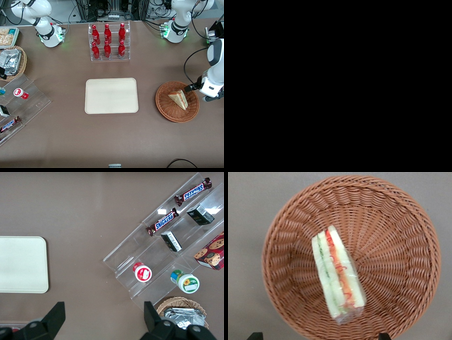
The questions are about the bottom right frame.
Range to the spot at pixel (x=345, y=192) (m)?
Roughly 0.32 metres.
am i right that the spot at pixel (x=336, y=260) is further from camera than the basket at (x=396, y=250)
No.
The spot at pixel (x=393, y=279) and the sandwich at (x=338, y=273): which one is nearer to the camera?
Going with the sandwich at (x=338, y=273).
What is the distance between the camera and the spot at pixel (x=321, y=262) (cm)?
I'd say 30 centimetres.
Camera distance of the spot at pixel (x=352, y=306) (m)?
Its depth is about 0.26 metres.
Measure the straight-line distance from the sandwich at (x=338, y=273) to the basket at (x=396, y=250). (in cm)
Estimated: 13 centimetres.
